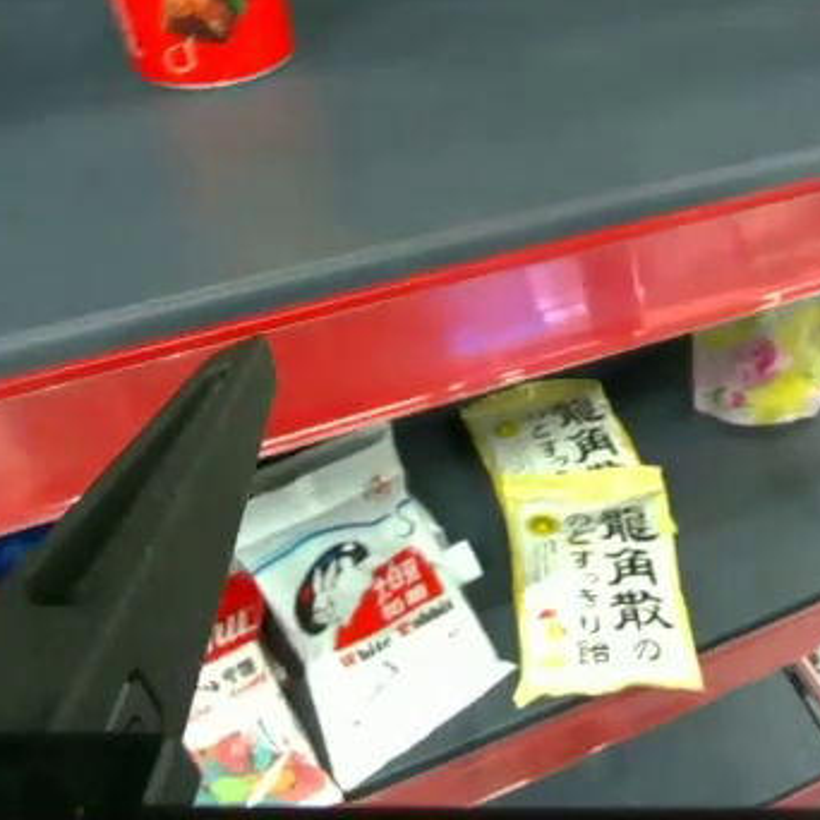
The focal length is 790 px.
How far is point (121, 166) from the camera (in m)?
0.27
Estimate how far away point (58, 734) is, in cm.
6.4
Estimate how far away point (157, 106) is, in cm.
30.5
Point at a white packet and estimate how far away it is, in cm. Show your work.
Pixel: (341, 555)
Endpoints: (288, 639), (445, 557)
Apparent size = √((445 - 288)² + (639 - 557)²) = 177 px
Real size ≈ 12.4 cm
Depth = focal length × real size / apparent size = 790 × 12.4 / 177 = 55.3 cm
